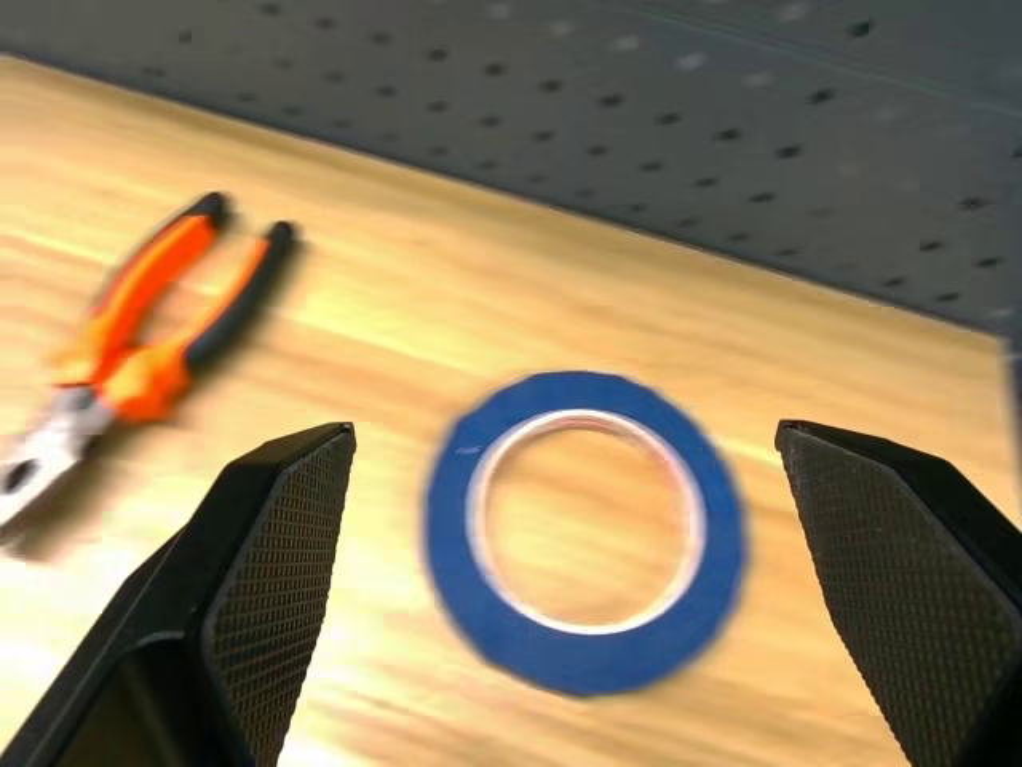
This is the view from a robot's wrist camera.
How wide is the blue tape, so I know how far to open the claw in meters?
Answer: 0.112 m wide.
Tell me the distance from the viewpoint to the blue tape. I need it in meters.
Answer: Roughly 0.195 m.
